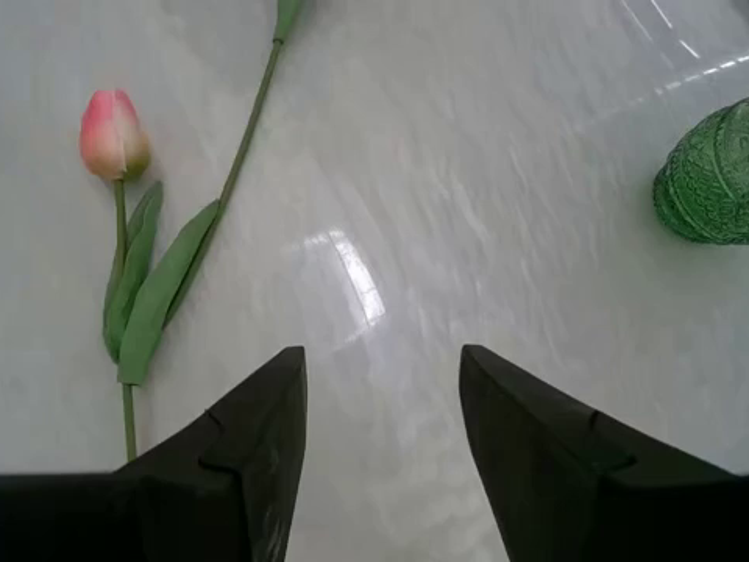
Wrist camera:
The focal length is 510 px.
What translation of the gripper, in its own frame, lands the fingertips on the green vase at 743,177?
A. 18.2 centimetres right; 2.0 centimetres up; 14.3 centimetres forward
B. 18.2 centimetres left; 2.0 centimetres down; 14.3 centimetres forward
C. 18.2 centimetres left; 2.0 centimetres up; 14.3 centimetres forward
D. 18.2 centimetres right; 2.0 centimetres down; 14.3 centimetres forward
A
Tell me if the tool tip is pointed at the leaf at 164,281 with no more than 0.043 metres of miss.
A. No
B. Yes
A
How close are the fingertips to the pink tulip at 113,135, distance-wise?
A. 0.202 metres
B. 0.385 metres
A
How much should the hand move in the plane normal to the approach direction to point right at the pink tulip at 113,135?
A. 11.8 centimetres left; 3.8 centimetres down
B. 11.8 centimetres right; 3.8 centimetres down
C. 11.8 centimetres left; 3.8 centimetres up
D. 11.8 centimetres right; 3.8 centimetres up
C
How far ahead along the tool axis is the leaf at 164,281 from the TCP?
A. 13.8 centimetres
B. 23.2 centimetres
A
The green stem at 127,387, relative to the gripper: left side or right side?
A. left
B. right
A
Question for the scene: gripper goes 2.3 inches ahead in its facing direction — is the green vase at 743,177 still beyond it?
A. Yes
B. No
A
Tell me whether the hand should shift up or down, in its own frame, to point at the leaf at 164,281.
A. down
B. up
A
